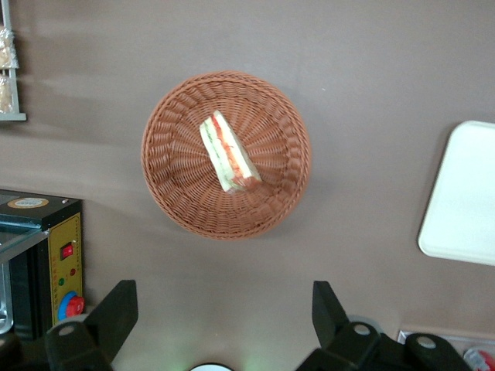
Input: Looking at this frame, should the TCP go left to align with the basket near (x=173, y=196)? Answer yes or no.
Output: Yes
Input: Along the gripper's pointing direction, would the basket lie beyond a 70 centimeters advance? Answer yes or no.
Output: No
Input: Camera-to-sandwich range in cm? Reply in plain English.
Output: It's about 47.2 centimeters away.
